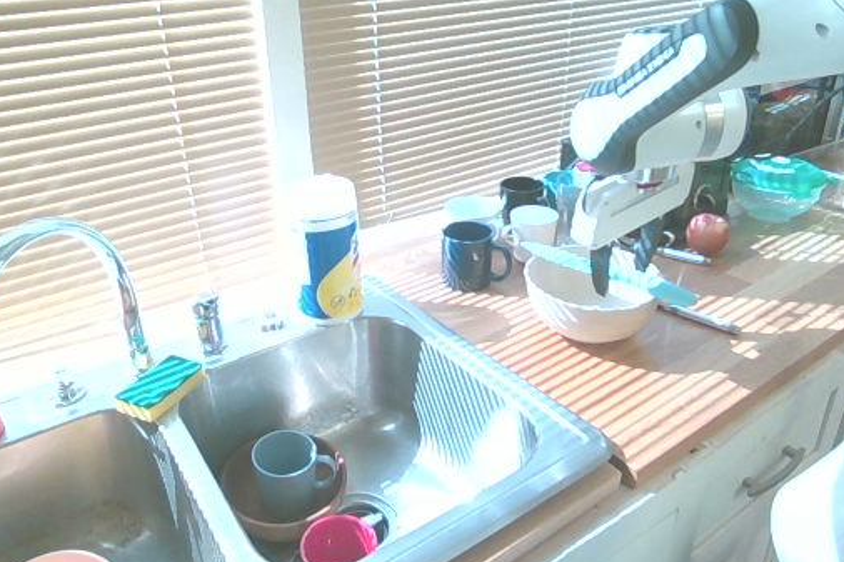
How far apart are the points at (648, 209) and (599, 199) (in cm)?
10.7
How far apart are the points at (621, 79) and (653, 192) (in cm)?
26.9
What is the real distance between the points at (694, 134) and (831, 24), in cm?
20.7
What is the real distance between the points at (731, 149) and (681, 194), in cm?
20.7
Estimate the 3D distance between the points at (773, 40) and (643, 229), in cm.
44.4
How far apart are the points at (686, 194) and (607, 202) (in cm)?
17.1
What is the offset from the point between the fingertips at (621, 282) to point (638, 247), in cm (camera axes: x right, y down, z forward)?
2.6, -4.8, 0.6
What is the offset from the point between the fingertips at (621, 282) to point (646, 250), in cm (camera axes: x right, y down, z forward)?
3.3, -4.4, -0.4
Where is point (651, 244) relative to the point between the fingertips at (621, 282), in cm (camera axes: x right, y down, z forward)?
3.5, -5.4, -1.5
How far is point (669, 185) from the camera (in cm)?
84.9
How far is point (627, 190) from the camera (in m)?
0.794
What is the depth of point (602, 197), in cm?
77.3
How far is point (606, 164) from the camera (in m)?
0.663
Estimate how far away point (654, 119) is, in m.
0.588
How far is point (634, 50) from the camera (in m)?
0.725
